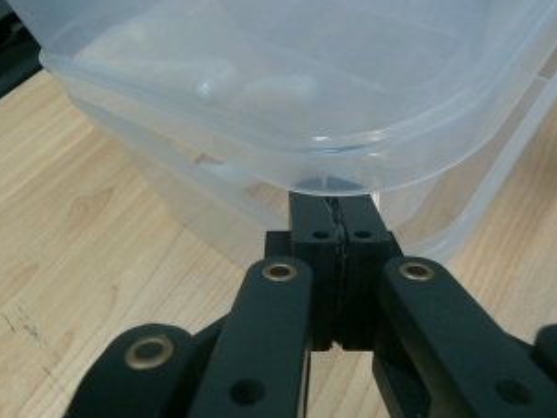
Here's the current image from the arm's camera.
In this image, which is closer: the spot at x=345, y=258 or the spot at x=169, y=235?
spot at x=345, y=258
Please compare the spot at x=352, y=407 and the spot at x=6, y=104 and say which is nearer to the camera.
spot at x=352, y=407
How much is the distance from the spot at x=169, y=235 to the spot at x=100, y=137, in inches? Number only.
4.6
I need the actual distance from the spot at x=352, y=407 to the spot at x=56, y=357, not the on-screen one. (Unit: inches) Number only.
6.3
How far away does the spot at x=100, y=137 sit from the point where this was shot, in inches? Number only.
12.4
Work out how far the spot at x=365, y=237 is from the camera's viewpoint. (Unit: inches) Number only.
3.5
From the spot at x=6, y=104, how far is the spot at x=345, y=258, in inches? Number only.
15.3
